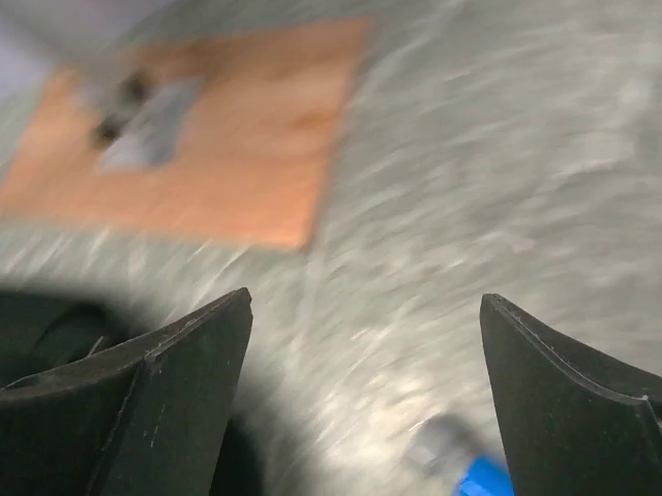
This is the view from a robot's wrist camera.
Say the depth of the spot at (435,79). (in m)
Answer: 0.362 m.
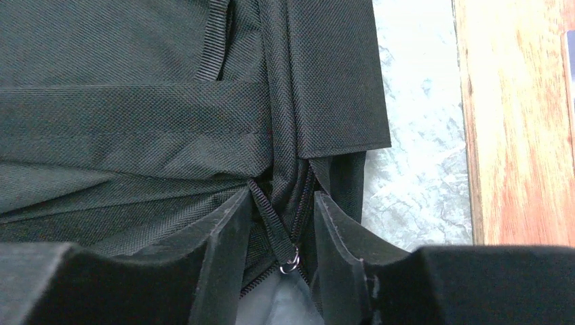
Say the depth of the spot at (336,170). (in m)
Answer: 0.161 m.
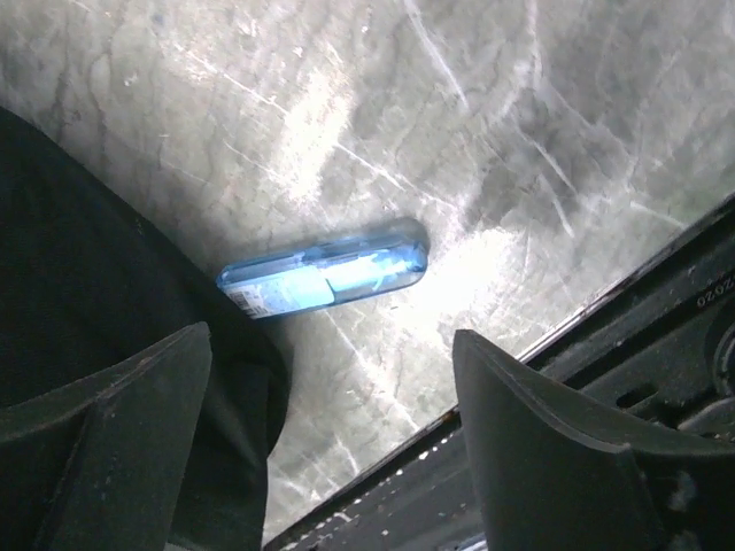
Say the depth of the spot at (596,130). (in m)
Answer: 0.147 m.
